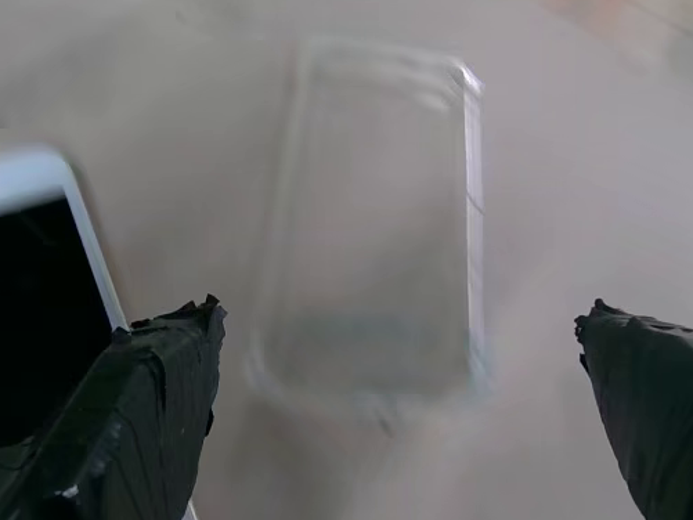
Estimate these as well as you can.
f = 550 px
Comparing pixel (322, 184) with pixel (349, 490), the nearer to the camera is pixel (349, 490).
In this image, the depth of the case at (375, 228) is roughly 14.9 cm.
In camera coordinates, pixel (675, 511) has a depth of 6.8 cm.
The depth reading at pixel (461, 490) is 11.7 cm.
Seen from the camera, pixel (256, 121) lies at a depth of 16.3 cm.
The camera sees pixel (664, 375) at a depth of 7.4 cm.
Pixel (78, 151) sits 15.0 cm from the camera.
